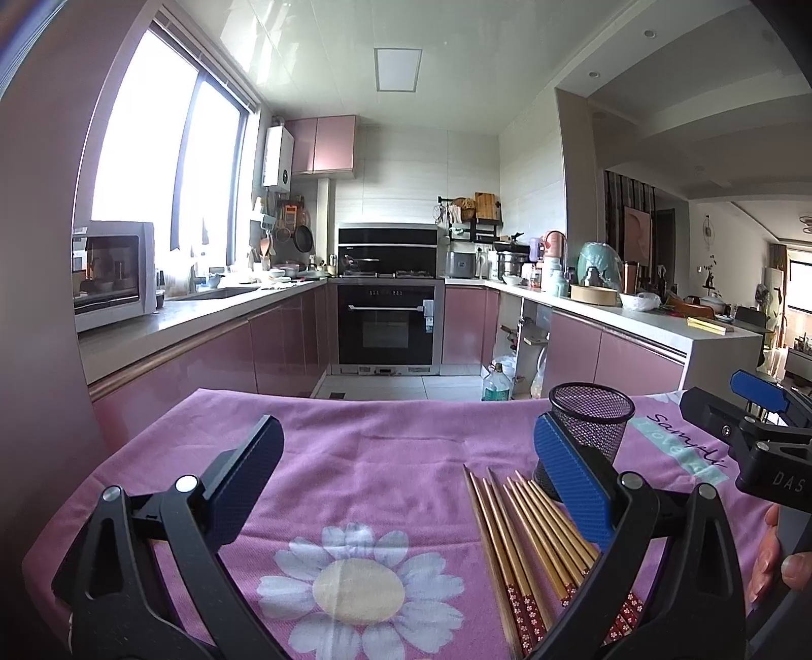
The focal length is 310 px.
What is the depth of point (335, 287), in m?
2.316
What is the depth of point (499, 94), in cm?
182.0
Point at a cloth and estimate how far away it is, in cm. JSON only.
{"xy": [356, 555], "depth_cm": 18.0}
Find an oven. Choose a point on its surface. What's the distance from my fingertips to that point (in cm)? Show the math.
Where the fingertips would meet: at (408, 408), depth ≈ 13.1 cm
Oven: at (390, 322), depth ≈ 241.0 cm
Forward = object depth - fingertip depth = 241.0 - 13.1 = 227.9 cm
Right of the fingertips ≈ -14.1 cm
Down from the fingertips ≈ -7.4 cm
Distance = sqrt(forward^2 + right^2 + down^2) = sqrt(227.9^2 + (-14.1)^2 + (-7.4)^2) = 228.5 cm
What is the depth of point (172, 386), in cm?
53.1
